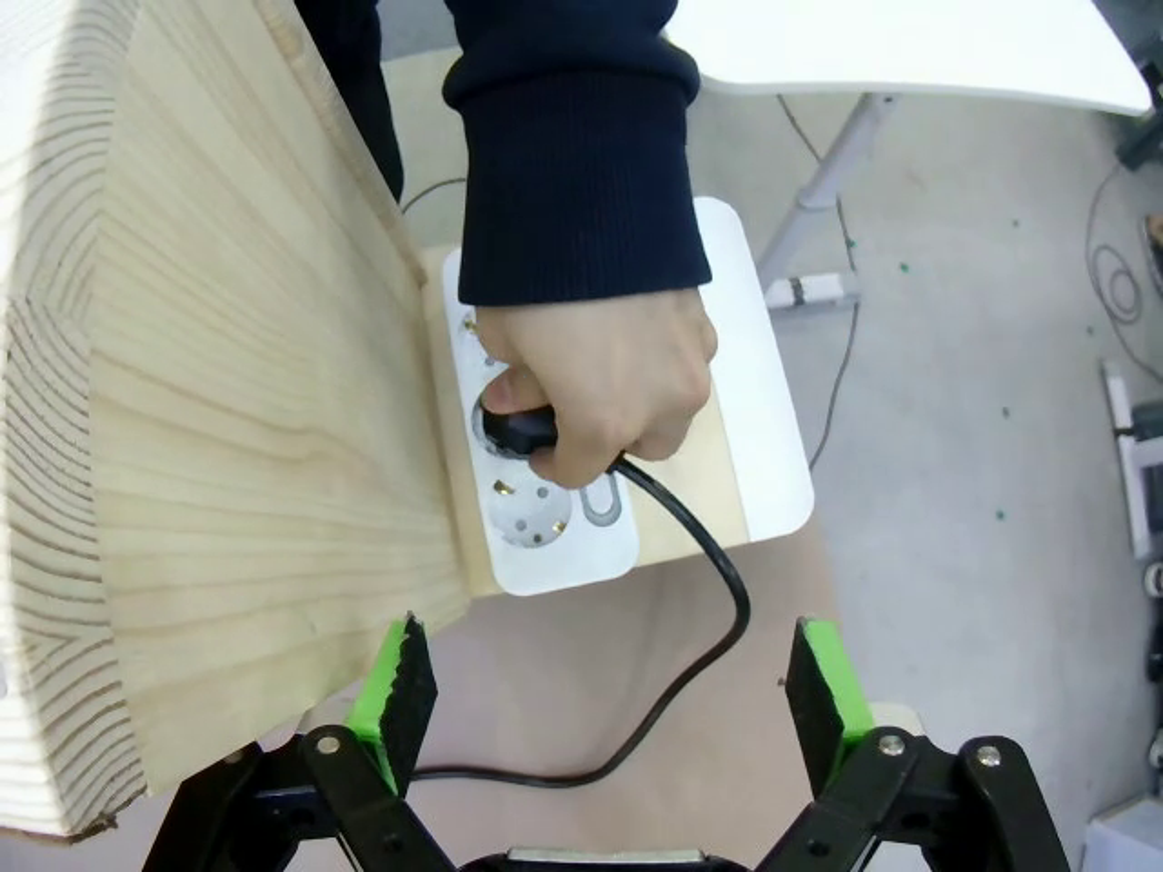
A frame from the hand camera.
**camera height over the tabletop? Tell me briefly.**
The camera is at 38.6 cm.

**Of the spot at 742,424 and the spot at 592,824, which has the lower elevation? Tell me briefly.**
The spot at 592,824 is lower.

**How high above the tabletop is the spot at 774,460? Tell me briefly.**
Its height is 5.3 cm.

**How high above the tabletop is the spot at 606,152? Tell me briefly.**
It's 22.2 cm up.

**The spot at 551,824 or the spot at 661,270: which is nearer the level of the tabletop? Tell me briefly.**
It's the spot at 551,824.

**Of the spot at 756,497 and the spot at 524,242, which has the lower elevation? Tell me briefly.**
The spot at 756,497 is lower.

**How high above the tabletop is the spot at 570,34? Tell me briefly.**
Its height is 23.6 cm.

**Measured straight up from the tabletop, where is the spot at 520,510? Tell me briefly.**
Its height is 8.6 cm.

